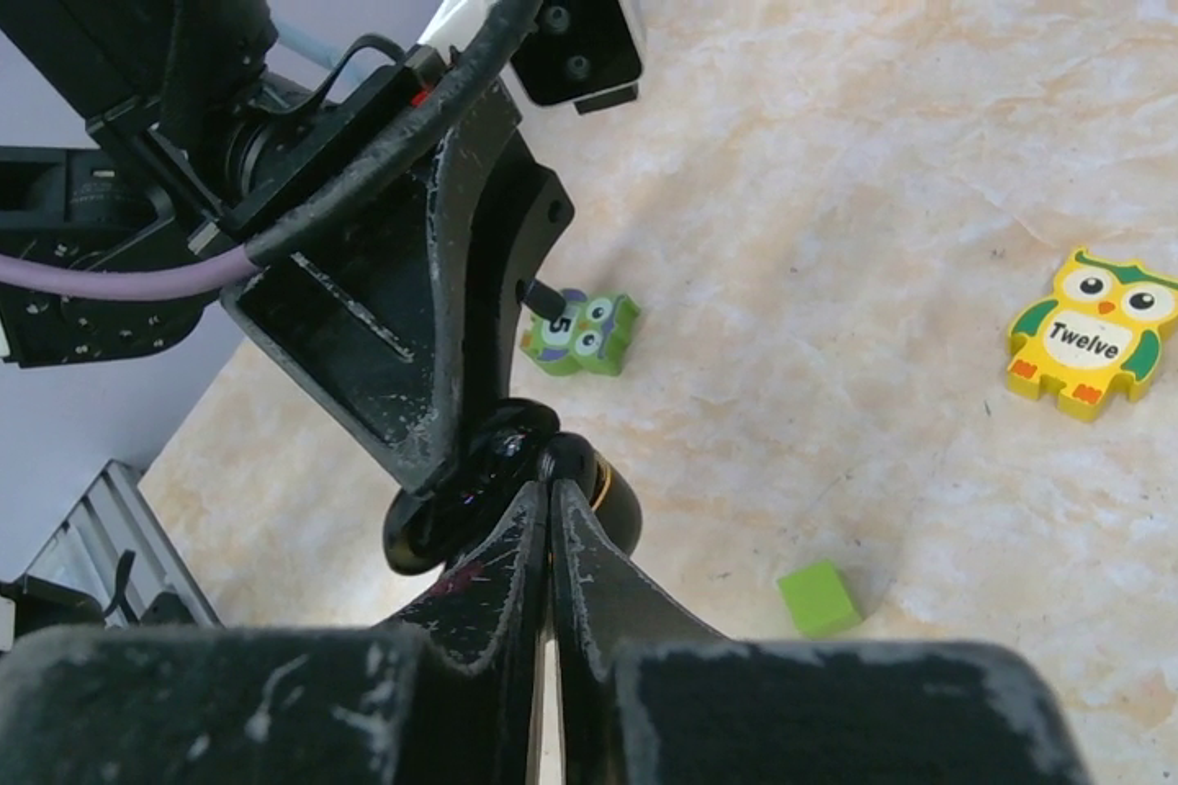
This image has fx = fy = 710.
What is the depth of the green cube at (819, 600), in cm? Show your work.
True span ≈ 2.4 cm
Opposite edges: (791, 613), (845, 590)
Span in the image = √((845 - 791)² + (613 - 590)²) = 59 px
Distance from the camera = focal length · true span / span in the image = 710 · 2.4 / 59 = 28.9 cm
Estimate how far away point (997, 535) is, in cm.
29.8
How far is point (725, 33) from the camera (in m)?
0.522
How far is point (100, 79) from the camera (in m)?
0.216
